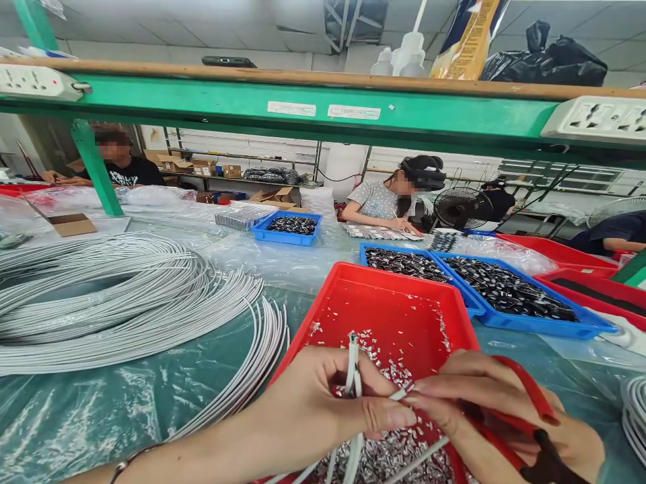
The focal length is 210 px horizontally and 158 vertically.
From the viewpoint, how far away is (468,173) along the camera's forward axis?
9.144 ft

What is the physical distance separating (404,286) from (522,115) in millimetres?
406

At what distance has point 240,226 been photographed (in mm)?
869

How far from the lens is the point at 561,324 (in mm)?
471

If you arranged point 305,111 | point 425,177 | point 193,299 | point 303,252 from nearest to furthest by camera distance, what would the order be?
point 305,111, point 193,299, point 303,252, point 425,177

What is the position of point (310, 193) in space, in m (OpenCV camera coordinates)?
(-0.154, -0.786, 2.542)

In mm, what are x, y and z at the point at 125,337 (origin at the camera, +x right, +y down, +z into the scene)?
(-304, 195, 314)

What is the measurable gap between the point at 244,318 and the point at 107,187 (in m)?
0.91

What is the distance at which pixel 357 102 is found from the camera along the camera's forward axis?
0.30 m

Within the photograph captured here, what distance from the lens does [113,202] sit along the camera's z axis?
831mm

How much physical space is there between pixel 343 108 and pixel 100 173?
3.177 ft

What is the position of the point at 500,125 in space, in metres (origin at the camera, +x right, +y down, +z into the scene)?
(0.242, -0.210, 0.292)

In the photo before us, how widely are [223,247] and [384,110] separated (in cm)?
64.0

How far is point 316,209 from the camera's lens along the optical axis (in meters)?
2.45

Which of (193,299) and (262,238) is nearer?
(193,299)

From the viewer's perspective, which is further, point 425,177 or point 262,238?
point 425,177

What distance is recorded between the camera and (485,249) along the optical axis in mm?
815

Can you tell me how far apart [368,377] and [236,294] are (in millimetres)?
400

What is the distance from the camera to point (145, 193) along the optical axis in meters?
0.96

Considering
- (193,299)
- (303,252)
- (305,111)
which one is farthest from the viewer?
(303,252)

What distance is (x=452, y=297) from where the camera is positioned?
40.8 centimetres

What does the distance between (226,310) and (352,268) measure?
285 mm
